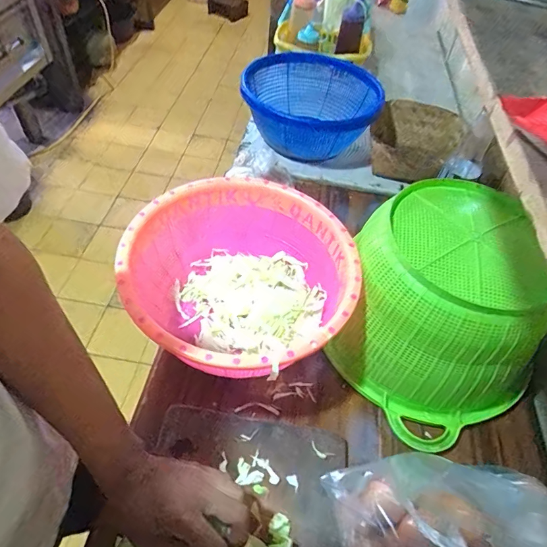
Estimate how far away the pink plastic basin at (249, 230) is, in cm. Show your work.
Edge pixels: (114, 278), (361, 278)
True span ≈ 36.4 cm
Span in the image = 361 - 114 = 247 px
Focal length ≈ 390 px
Depth = focal length × true span / span in the image = 390 × 36.4 / 247 = 57.5 cm
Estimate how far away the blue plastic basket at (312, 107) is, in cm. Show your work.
Edge pixels: (240, 95), (384, 95)
True span ≈ 32.8 cm
Span in the image = 384 - 240 = 144 px
Depth = focal length × true span / span in the image = 390 × 32.8 / 144 = 88.8 cm
